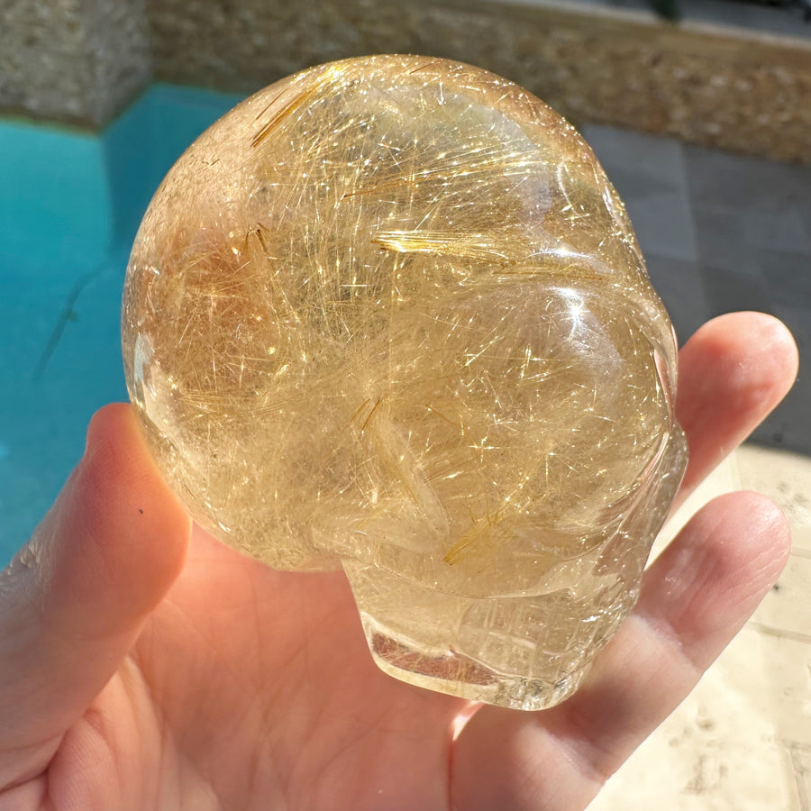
The straight-line distance between the golden rutile quartz skull at (415, 367) and point (432, 493) is 18 mm.
In this image, the depth of the golden rutile quartz skull at (415, 367) is roughly 188 mm.
Point (432, 493) has a depth from the camera of 190 mm.
As the crow flies, point (328, 360) to point (638, 336) is 44 mm.
The estimated depth of point (697, 630) from the camera is 216 mm.
The estimated depth of point (328, 360) from the camera is 189 mm.
The scene depth at point (638, 336) is 193 mm.
